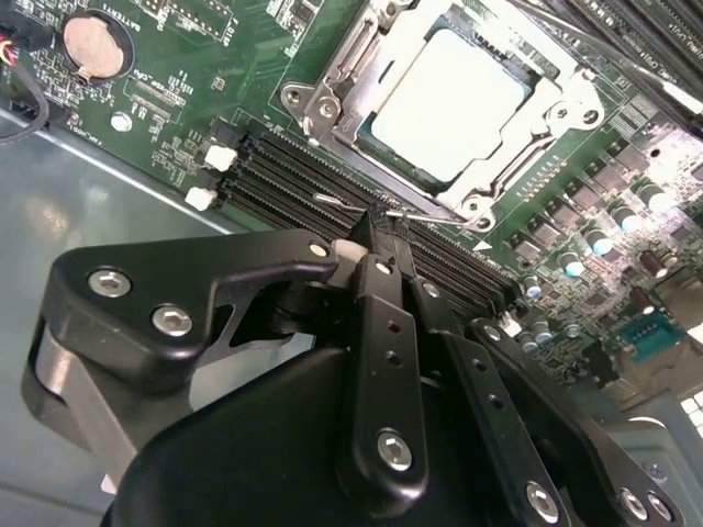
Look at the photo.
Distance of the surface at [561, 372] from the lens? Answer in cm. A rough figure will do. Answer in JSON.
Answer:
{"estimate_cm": 24}
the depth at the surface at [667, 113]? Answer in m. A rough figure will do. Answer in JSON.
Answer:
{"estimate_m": 0.16}
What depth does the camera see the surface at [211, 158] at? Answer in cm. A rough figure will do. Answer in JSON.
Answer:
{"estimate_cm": 16}
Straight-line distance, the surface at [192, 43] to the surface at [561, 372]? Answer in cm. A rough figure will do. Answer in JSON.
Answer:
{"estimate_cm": 24}
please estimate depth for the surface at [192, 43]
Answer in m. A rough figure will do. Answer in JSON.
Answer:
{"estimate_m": 0.15}
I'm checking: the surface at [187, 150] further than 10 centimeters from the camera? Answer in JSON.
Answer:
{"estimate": true}
